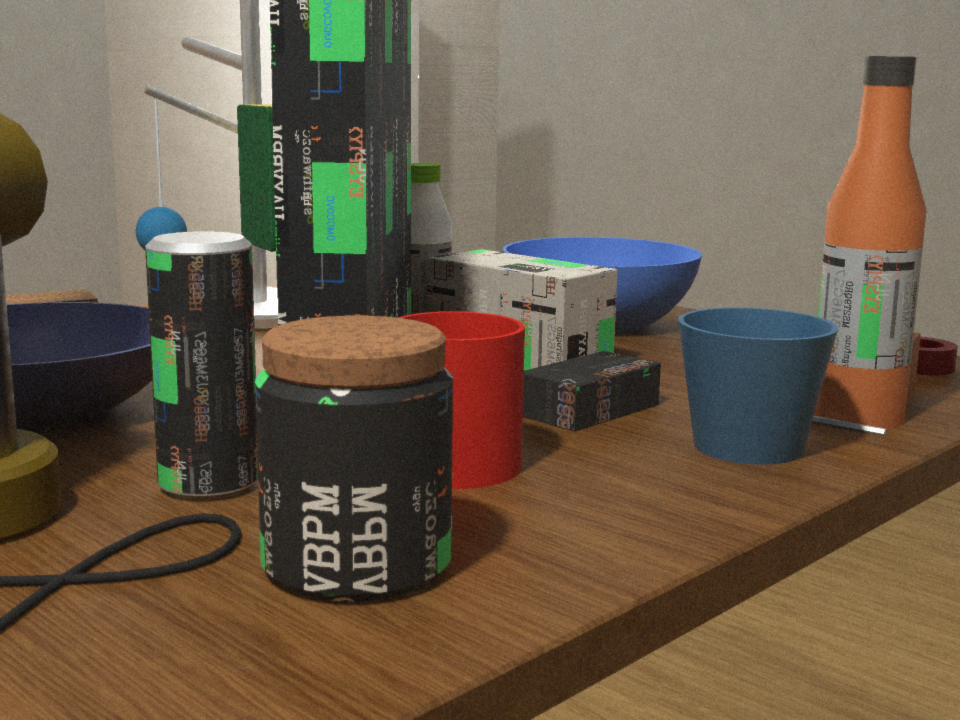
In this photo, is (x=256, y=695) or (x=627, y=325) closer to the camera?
(x=256, y=695)

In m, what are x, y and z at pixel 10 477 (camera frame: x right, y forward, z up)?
(-0.219, 0.550, -0.055)

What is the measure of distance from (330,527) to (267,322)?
0.54m

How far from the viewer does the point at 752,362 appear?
65.9 centimetres

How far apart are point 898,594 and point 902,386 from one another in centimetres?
178.4

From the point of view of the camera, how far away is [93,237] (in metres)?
3.50

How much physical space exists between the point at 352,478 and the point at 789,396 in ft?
0.97

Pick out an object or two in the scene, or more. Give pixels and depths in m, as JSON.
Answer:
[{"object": "jar", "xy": [354, 456], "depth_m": 0.478}, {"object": "bottle", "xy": [874, 256], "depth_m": 0.729}]

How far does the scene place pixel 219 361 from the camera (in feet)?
1.95

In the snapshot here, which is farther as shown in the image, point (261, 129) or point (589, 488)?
point (261, 129)

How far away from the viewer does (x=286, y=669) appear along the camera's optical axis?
443mm

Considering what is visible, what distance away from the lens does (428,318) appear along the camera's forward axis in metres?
0.68

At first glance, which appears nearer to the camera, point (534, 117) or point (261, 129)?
point (261, 129)

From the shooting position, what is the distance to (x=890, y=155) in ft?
2.38

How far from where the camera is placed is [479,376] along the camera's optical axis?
2.046ft

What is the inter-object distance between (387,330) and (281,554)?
0.11m

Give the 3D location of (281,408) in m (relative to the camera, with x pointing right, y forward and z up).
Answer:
(-0.081, 0.483, -0.020)

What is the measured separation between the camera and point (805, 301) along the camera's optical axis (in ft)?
12.00
